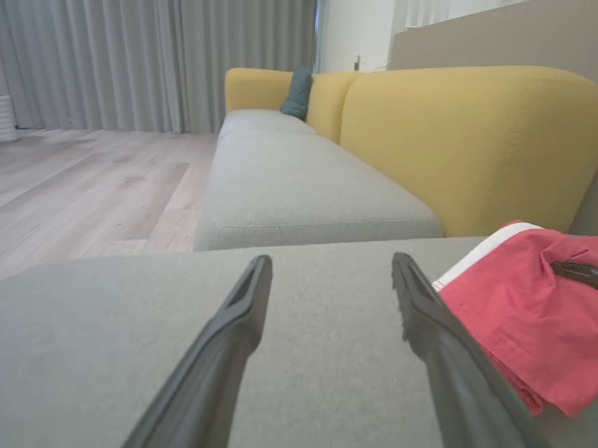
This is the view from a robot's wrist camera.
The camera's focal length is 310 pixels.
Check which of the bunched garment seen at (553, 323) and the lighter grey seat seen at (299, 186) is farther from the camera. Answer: The lighter grey seat.
